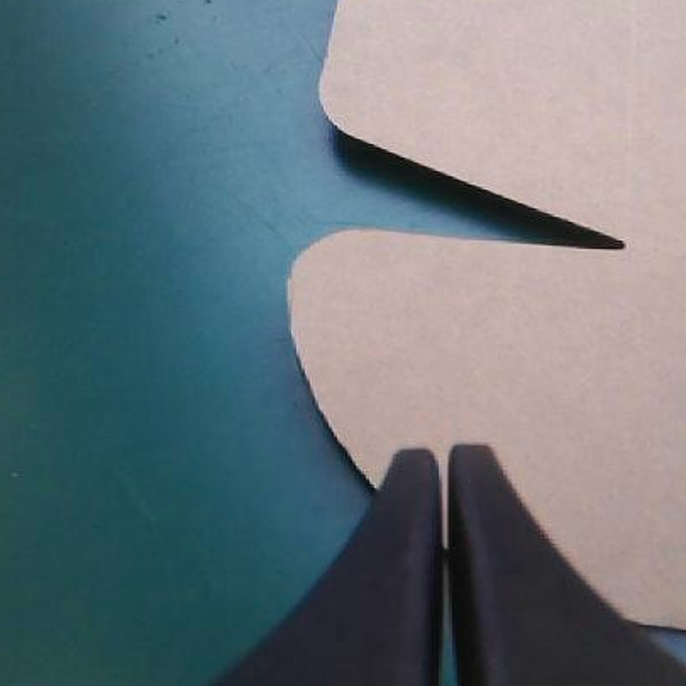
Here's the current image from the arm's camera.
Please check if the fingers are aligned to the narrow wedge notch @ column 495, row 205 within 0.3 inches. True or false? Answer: False.
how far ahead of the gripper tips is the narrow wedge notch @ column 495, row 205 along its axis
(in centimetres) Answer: About 15 centimetres.
